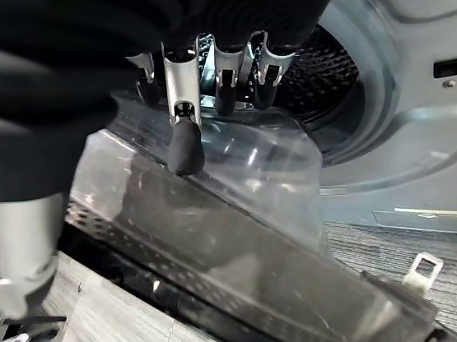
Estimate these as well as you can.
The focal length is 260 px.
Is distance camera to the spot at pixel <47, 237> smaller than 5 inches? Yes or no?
yes
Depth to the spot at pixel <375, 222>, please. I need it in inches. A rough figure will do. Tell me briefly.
Looking through the camera, the spot at pixel <375, 222> is about 21 inches away.
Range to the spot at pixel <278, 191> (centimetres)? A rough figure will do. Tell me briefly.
In camera coordinates, the spot at pixel <278, 191> has a depth of 12 centimetres.
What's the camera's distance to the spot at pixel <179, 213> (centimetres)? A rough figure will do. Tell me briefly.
From where the picture was taken, the spot at pixel <179, 213> is about 9 centimetres away.
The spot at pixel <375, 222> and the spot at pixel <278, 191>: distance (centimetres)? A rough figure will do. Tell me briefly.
The spot at pixel <375, 222> and the spot at pixel <278, 191> are 49 centimetres apart.
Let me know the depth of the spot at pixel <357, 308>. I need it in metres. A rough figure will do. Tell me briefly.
The distance between the lens and the spot at pixel <357, 308> is 0.09 metres.
